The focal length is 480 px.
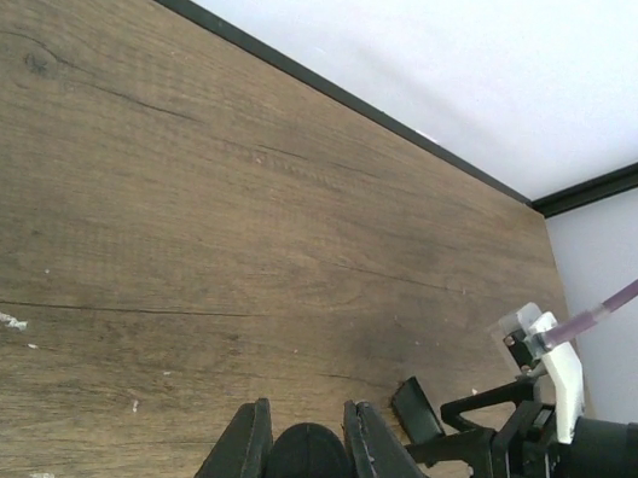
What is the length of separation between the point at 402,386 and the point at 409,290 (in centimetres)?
9.6

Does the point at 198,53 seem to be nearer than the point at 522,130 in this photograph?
Yes

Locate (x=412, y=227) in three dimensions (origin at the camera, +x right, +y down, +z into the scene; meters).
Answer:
(0.095, -0.011, 0.487)

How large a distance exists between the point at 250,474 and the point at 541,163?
74.3 cm

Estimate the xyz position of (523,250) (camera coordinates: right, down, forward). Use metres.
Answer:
(0.289, 0.017, 0.676)

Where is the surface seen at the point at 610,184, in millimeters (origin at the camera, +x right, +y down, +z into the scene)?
(455, -85, 751)

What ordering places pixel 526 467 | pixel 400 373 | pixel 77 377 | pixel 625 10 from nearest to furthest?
pixel 77 377 → pixel 526 467 → pixel 400 373 → pixel 625 10

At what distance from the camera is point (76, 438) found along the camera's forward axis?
0.212m

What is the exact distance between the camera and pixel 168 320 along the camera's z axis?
0.265m

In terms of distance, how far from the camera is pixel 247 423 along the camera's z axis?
0.247 ft

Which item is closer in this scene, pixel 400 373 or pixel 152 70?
pixel 152 70

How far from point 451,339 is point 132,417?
1.066 feet

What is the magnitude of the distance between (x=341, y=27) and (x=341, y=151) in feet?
0.364

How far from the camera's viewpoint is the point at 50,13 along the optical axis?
0.278 meters

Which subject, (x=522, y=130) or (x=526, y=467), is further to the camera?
(x=522, y=130)

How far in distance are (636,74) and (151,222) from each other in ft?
1.781

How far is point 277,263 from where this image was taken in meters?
0.339

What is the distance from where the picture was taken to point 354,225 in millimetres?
419

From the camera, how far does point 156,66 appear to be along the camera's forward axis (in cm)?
32.2

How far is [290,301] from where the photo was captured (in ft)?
1.104

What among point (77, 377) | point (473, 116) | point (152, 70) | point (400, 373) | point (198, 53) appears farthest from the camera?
point (473, 116)

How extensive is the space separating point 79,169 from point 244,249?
0.113 metres

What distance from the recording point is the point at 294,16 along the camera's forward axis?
0.418m
